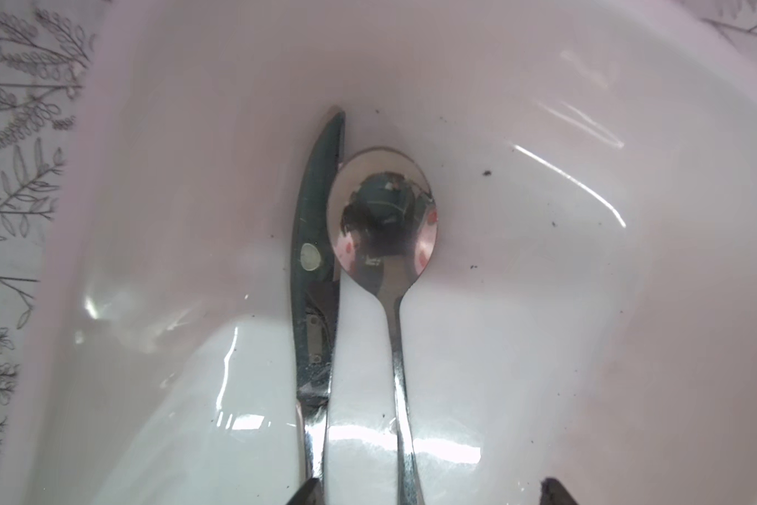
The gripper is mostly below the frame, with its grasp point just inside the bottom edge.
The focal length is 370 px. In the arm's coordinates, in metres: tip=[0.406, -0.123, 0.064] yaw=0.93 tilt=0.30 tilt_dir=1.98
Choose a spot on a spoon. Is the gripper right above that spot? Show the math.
Spoon: at (398, 340)
Where the gripper would land: (409, 396)
Gap right in the image ~ -0.004 m
Gap up in the image ~ 0.022 m
Image right, in the arm's axes = (cos(yaw), sin(yaw)) = (cos(0.93), sin(0.93)) = (0.598, 0.802)
Image up, in the arm's axes = (-sin(yaw), cos(yaw)) = (-0.802, 0.598)
Move = gap right * image right + gap up * image up = -0.004 * (0.598, 0.802) + 0.022 * (-0.802, 0.598) = (-0.020, 0.010) m
Goal = tip + move = (0.406, -0.123) + (-0.020, 0.010) = (0.386, -0.113) m
Length of the move = sqrt((-0.020)**2 + 0.010**2) = 0.022 m
Lined up (within 0.02 m)? 0.022 >= 0.02, so no
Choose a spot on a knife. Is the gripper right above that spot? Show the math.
Knife: at (314, 282)
Where the gripper would land: (409, 396)
Gap right in the image ~ -0.033 m
Gap up in the image ~ 0.044 m
Image right, in the arm's axes = (cos(yaw), sin(yaw)) = (cos(0.93), sin(0.93)) = (0.598, 0.802)
Image up, in the arm's axes = (-sin(yaw), cos(yaw)) = (-0.802, 0.598)
Move = gap right * image right + gap up * image up = -0.033 * (0.598, 0.802) + 0.044 * (-0.802, 0.598) = (-0.055, 0.000) m
Goal = tip + move = (0.406, -0.123) + (-0.055, 0.000) = (0.351, -0.123) m
Length of the move = sqrt((-0.055)**2 + 0.000**2) = 0.055 m
Lined up (within 0.02 m)? 0.055 >= 0.02, so no
